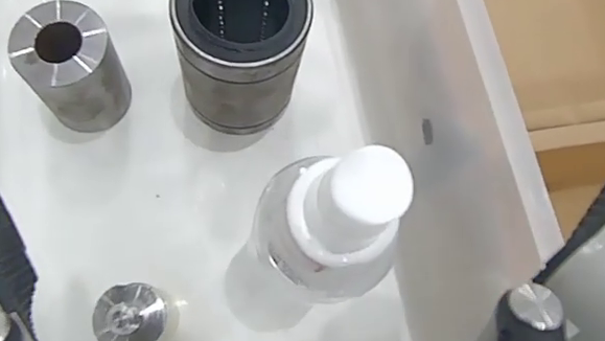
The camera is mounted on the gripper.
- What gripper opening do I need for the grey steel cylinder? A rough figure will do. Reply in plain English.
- The physical width of the grey steel cylinder comes out to 36 mm.
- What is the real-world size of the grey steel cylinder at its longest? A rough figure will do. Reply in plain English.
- A ruler laid along the grey steel cylinder would read about 58 mm.
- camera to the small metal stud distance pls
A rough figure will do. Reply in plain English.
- The estimated depth of the small metal stud from the camera is 166 mm.
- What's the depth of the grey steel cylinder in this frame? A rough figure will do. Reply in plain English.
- Measured from the camera, the grey steel cylinder is 189 mm away.
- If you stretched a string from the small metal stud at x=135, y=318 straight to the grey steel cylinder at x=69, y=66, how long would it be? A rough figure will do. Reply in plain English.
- The small metal stud and the grey steel cylinder are 96 mm apart.
